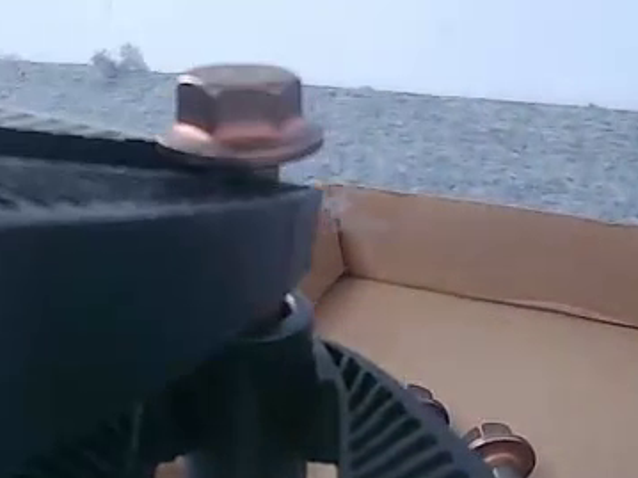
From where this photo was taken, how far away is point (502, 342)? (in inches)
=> 10.3 in.
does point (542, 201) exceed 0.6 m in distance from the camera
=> No.
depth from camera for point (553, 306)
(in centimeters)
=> 27.0 cm.
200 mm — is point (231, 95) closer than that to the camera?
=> Yes.
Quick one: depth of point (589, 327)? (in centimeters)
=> 26.3 cm.
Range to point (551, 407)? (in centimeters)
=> 23.7 cm.
